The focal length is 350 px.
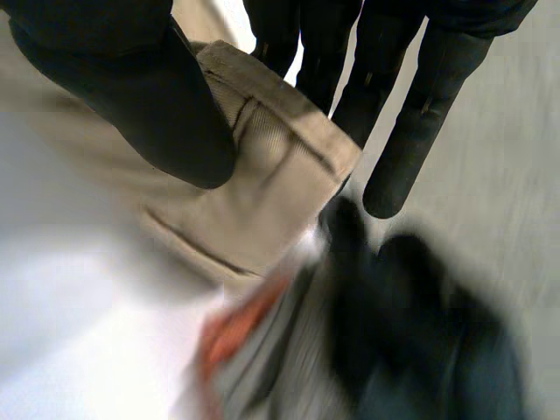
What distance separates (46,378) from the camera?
15.3 centimetres

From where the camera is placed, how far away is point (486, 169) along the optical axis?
53.4 cm

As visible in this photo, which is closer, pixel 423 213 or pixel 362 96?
pixel 362 96

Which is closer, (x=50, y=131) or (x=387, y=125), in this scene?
(x=50, y=131)

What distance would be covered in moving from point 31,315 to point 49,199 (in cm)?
5.5

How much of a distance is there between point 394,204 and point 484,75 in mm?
490

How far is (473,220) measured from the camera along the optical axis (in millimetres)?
559

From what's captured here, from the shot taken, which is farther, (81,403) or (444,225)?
(444,225)

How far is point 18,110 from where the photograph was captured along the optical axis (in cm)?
16.3

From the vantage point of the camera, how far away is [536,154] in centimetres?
50.0

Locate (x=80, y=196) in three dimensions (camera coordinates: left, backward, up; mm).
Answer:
(104, -182, 6)

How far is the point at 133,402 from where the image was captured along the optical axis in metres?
0.19

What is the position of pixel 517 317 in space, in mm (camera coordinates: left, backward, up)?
(-400, -567, -183)

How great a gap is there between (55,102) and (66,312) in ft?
0.35

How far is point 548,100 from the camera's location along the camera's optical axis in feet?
1.57

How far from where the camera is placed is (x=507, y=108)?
0.50 metres

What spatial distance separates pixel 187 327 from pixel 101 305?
66 mm

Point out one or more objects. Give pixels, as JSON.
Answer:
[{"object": "seamed hem", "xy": [308, 125]}]
